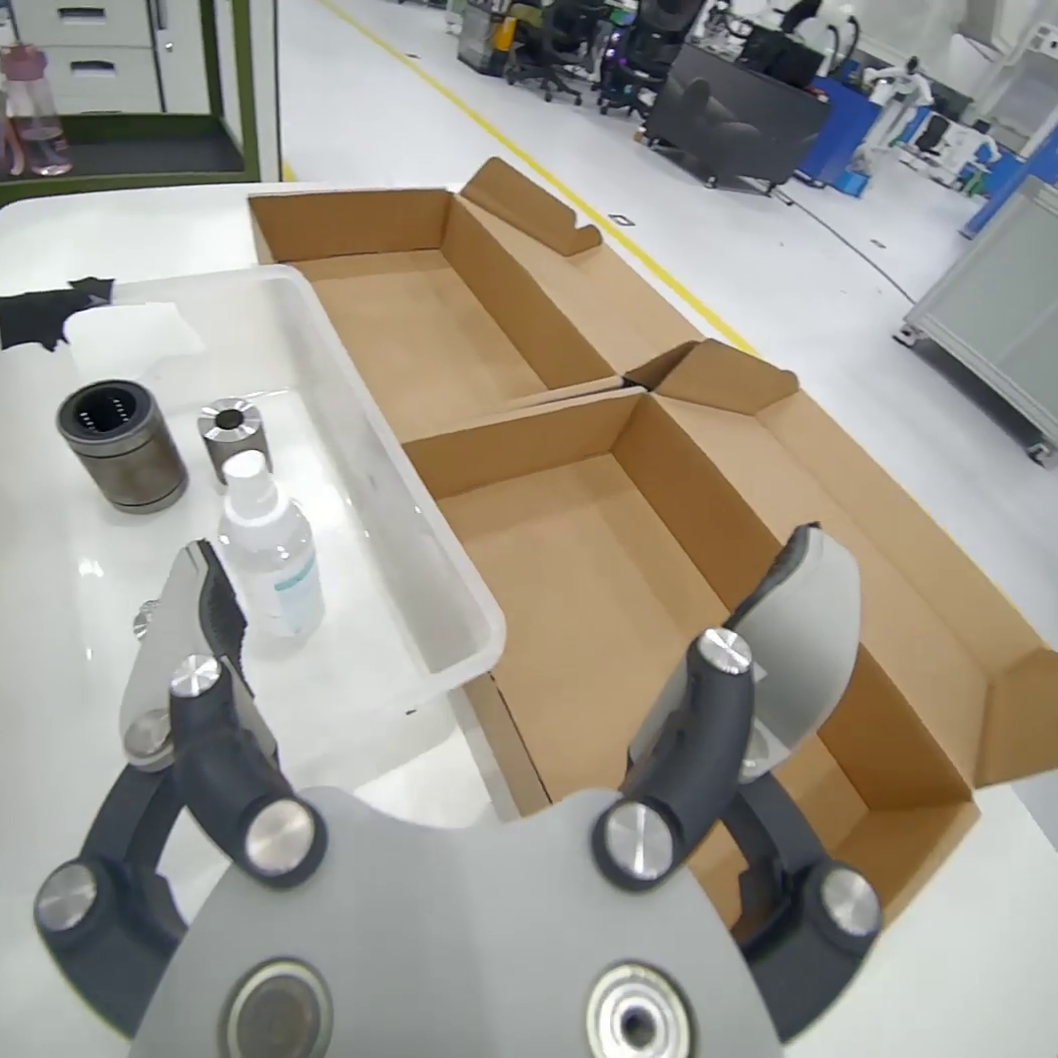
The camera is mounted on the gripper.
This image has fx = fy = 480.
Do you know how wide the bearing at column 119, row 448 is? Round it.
2 inches
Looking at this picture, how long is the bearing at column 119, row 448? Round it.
3 inches
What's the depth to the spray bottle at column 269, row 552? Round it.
8 inches
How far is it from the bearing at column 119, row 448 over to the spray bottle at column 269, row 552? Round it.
5 inches
